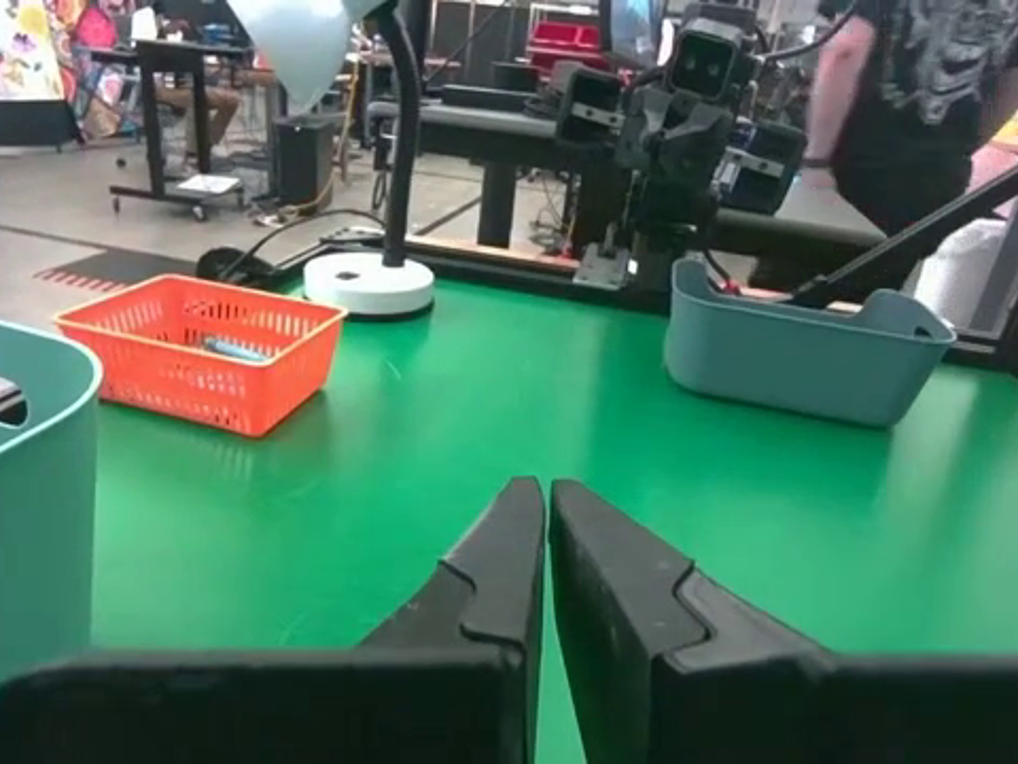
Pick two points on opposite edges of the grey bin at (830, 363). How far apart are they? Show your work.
Real size: about 18.8 cm
Opposite edges: (671, 324), (934, 367)
Size in the image = sqrt((934 - 671)^2 + (367 - 324)^2) = 266 px
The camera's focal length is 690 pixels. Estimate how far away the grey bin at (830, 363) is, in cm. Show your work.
Depth = focal length * real size / size in the image = 690 * 18.8 / 266 = 48.8 cm
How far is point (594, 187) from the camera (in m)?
0.993
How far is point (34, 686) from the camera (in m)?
0.035
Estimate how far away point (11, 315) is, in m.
2.674
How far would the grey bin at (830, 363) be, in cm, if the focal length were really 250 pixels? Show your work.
Depth = focal length * real size / size in the image = 250 * 18.8 / 266 = 17.7 cm
